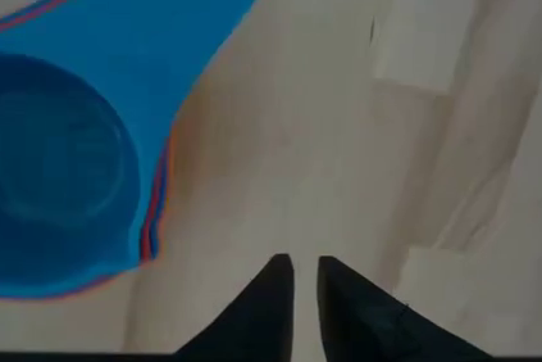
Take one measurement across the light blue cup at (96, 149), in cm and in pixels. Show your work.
True size ≈ 7.6 cm
Endpoints: (35, 4), (143, 260)
Apparent size = √((143 - 35)² + (260 - 4)²) = 278 px
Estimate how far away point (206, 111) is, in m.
0.180
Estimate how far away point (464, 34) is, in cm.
19.4
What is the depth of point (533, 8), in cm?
19.8
